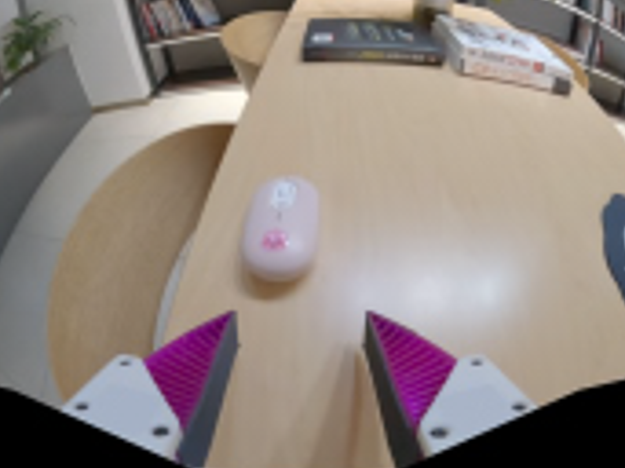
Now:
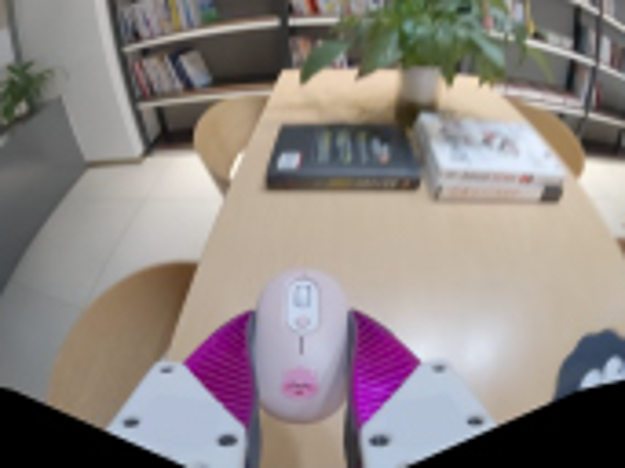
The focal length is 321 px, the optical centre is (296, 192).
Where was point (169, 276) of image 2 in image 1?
[201, 138]
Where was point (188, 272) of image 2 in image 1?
[224, 134]
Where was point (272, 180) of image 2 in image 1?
[308, 51]
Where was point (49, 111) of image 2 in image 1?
[55, 60]
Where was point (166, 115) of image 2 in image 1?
[173, 56]
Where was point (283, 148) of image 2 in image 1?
[315, 30]
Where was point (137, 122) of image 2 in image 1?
[144, 62]
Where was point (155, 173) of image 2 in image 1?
[162, 112]
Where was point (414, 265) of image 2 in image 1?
[451, 113]
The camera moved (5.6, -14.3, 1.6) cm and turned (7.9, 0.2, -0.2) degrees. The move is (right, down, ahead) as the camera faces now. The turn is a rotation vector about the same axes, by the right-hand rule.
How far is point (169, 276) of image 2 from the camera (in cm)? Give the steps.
In image 1: (201, 138)
Lens distortion: too large to triangulate
Depth by eye ≈ 45.2 cm
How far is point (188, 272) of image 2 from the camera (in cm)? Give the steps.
In image 1: (224, 134)
Lens distortion: too large to triangulate
Depth by eye ≈ 45.6 cm
